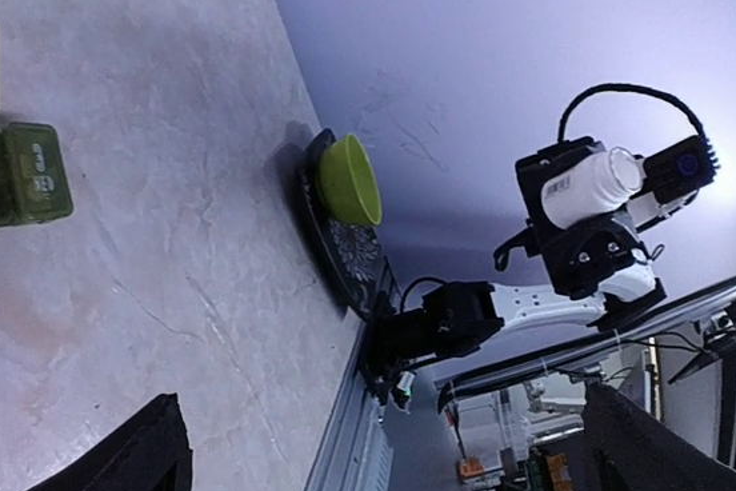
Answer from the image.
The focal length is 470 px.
For alignment with the white bottle, the direction of travel is right.
To be level with the white bottle, the gripper must still advance 196 mm.
